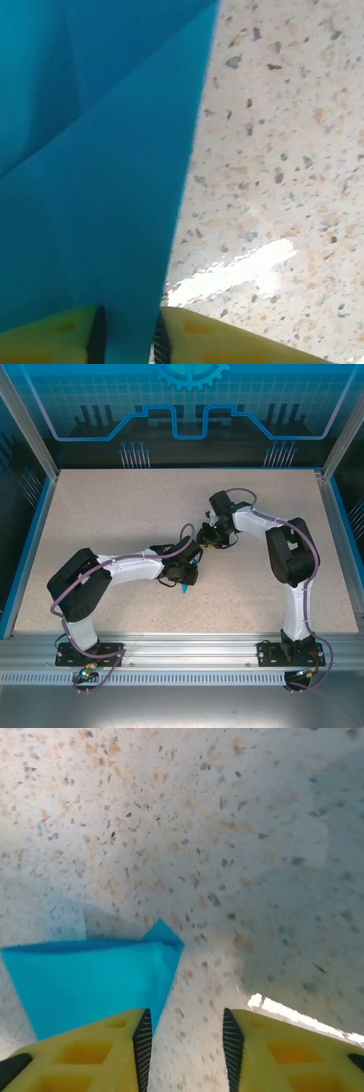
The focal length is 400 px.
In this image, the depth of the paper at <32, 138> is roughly 9.4 centimeters.
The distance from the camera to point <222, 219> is 11.4 centimeters.
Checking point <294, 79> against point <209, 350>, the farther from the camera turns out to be point <294, 79>.
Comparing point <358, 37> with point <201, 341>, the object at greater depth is point <358, 37>.
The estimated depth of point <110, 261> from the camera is 9.6 centimeters.
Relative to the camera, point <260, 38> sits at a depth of 11.0 centimeters.
